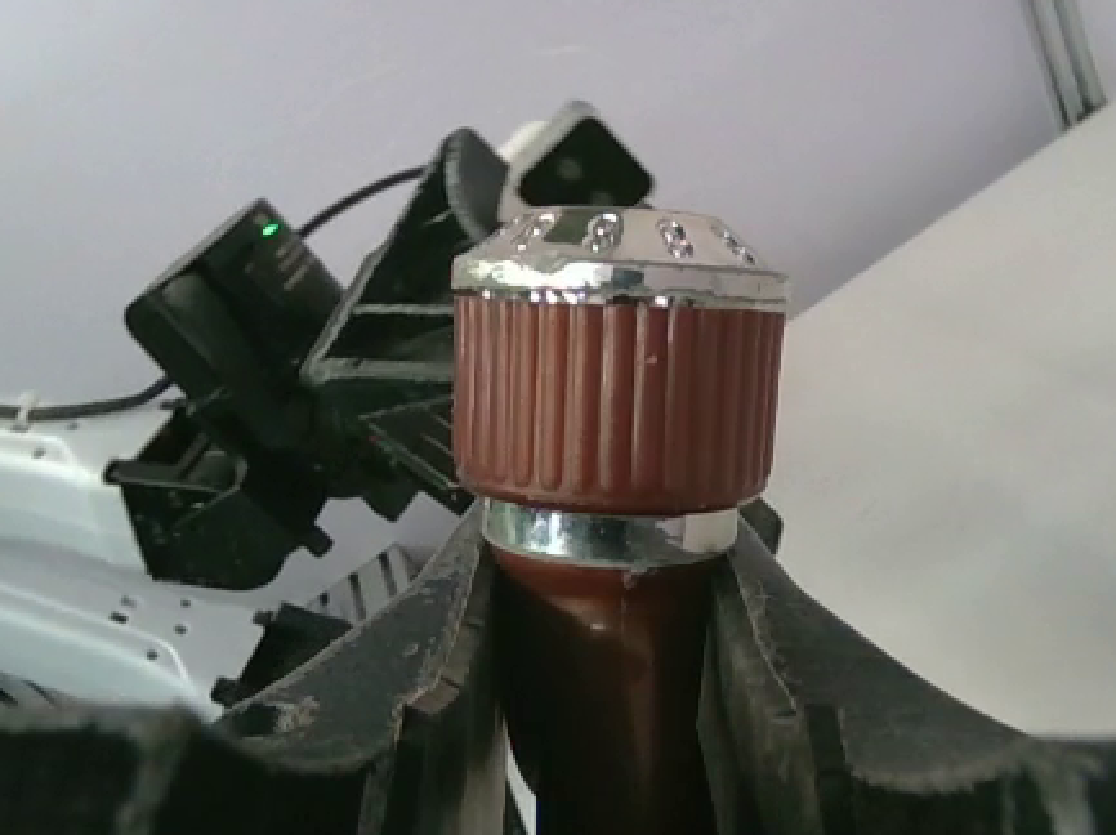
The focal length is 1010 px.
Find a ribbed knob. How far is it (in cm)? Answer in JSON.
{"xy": [617, 369], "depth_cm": 10.6}
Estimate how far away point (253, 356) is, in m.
0.362
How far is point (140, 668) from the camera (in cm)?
47.6
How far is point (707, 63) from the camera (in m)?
0.804
